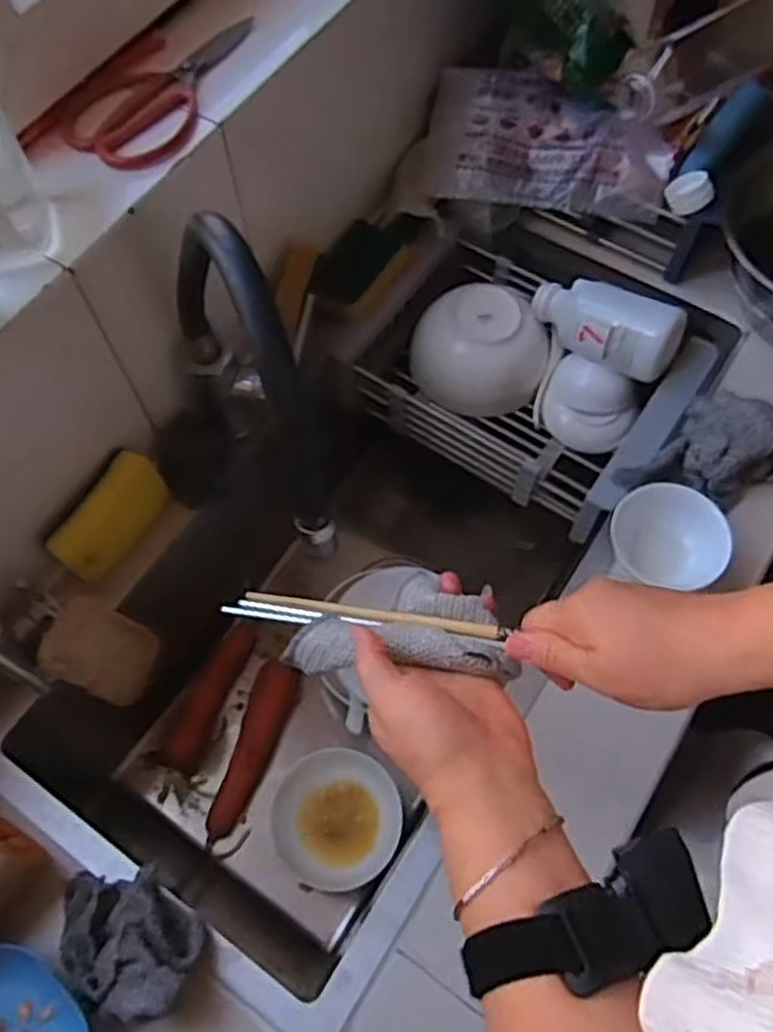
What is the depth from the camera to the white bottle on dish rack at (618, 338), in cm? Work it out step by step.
Edges: (531, 301), (679, 348)
Real size across the view ≈ 15.7 cm
Apparent size = √((679 − 531)² + (348 − 301)²) = 155 px
Focal length ≈ 790 px
Distance from the camera = focal length × real size / apparent size = 790 × 15.7 / 155 = 80.0 cm
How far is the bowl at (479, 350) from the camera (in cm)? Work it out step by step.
Edges: (409, 350), (550, 350)
Real size across the view ≈ 15.3 cm
Apparent size = 550 − 409 = 141 px
Distance from the camera = focal length × real size / apparent size = 790 × 15.3 / 141 = 85.7 cm
